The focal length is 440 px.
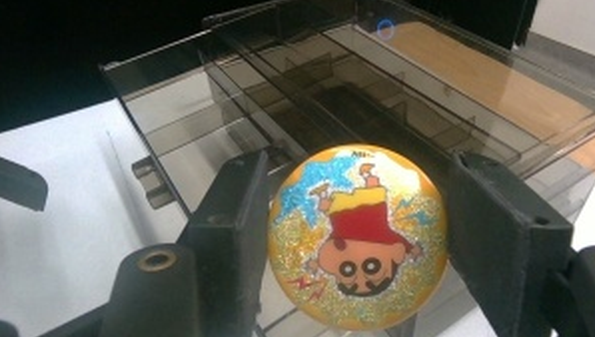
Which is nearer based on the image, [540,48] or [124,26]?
[124,26]

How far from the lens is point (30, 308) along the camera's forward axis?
26.7cm

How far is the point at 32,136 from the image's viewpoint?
1.301ft

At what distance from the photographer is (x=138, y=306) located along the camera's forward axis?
2.34 inches

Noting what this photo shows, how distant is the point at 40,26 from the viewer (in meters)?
0.856

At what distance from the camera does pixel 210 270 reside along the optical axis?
0.245ft

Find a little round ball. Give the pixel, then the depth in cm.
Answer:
[358,238], 8.5 cm

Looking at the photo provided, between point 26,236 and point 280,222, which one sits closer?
point 280,222

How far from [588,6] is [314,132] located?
1592mm

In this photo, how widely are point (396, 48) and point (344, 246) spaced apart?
0.864 feet

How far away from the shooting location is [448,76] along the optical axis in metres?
0.284

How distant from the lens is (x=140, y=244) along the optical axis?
0.294m

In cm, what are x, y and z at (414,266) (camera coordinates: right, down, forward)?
(2.4, 2.0, 8.6)

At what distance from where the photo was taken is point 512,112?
0.249 m

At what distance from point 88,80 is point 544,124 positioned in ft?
3.111

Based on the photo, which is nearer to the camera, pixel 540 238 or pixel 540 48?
pixel 540 238

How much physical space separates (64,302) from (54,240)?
54 millimetres

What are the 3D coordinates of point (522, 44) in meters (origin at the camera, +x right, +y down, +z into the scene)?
(0.857, -0.472, 1.594)
